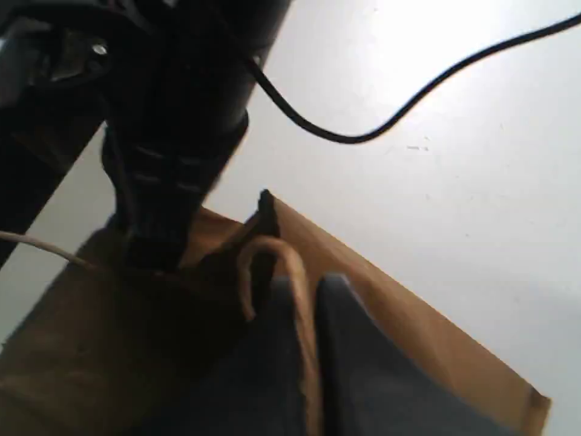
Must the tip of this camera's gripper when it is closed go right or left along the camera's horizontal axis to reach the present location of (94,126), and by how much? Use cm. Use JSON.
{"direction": "left", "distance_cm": 21.1}

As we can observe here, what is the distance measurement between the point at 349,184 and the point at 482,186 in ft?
0.386

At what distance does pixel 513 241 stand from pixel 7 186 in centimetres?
109.4

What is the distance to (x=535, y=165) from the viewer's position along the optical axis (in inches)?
18.93

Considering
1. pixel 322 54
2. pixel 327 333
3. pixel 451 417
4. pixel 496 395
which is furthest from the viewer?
pixel 322 54

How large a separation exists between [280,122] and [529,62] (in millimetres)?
249

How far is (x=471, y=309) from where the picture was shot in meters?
0.446

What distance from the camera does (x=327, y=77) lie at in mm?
551

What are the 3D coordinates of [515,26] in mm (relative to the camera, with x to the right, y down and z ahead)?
(226, -192, 538)

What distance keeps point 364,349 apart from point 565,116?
48.6 centimetres

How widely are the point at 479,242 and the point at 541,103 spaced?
0.152 meters

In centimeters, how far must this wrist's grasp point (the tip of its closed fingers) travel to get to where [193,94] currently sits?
12.8

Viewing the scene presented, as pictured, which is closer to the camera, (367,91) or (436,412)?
(436,412)

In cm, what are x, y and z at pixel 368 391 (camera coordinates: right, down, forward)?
(1.0, 2.3, 7.4)

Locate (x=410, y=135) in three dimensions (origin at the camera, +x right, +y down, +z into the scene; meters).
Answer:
(0.113, -0.078, 0.512)

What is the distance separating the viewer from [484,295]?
44.8 centimetres

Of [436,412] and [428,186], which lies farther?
[428,186]

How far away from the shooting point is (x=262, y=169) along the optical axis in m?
0.523

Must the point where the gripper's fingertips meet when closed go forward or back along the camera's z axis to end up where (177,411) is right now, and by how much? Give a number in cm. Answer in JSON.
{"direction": "back", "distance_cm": 5.5}

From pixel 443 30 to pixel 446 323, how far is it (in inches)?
11.75

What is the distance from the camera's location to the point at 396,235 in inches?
18.82

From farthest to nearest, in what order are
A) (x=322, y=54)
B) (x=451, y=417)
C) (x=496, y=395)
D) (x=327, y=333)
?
(x=322, y=54) > (x=496, y=395) > (x=327, y=333) > (x=451, y=417)

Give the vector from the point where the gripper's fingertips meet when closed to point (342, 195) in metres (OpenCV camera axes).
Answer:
(0.044, -0.043, 0.377)

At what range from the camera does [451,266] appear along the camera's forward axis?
461 millimetres

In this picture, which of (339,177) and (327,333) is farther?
(339,177)

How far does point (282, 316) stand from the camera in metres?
0.098

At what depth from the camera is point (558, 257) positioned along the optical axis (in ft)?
1.474
